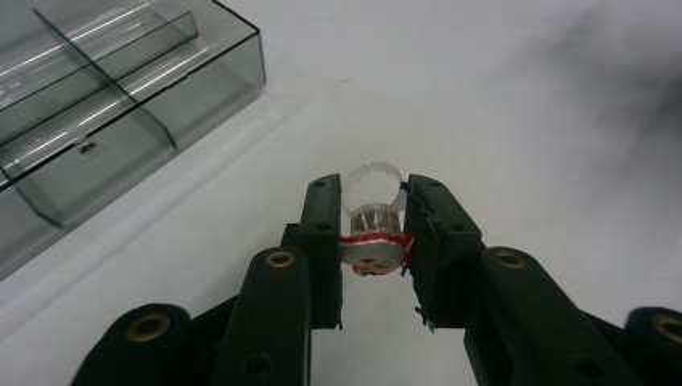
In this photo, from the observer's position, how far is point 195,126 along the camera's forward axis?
17.8 cm

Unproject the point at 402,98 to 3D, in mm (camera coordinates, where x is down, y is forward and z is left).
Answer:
(-58, 213, -38)

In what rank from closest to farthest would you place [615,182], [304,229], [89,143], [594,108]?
[304,229], [89,143], [615,182], [594,108]

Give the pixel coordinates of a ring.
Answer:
[370, 230]

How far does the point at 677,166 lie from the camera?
0.660ft

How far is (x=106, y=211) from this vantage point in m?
0.167

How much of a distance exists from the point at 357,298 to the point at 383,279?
0.015 meters

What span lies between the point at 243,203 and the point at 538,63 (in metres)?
0.214

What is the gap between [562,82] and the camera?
0.750 feet

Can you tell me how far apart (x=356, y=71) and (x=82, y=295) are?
0.186 meters

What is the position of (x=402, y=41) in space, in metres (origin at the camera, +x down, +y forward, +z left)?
(-0.104, 0.238, -0.042)

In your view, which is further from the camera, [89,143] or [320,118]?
[320,118]

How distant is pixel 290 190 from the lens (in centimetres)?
17.9

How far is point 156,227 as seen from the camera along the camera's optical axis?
0.540 ft

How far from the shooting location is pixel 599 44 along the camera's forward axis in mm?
249

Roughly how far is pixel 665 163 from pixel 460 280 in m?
0.215

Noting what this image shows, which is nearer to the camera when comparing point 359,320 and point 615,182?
point 359,320

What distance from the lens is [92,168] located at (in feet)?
0.476
